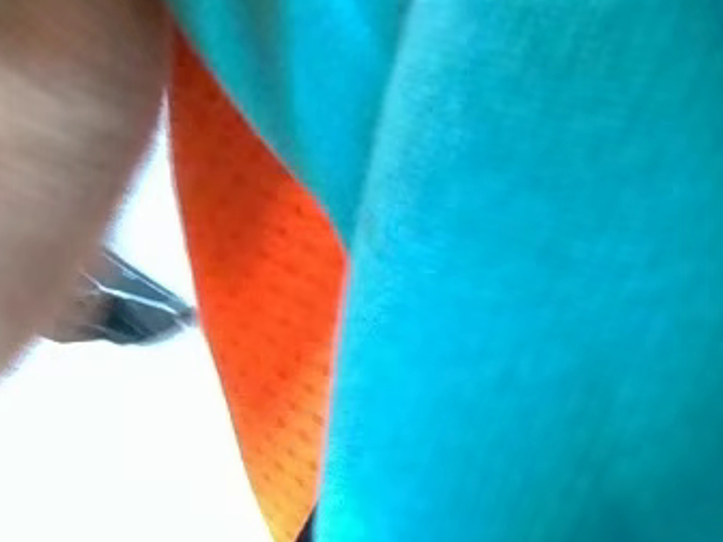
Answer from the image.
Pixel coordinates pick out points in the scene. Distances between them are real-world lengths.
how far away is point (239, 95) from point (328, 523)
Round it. about 3 centimeters
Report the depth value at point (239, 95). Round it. about 7 centimeters
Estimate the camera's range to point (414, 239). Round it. about 5 centimeters
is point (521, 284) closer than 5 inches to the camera yes
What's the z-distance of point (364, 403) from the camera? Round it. about 6 centimeters
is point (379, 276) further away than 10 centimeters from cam no
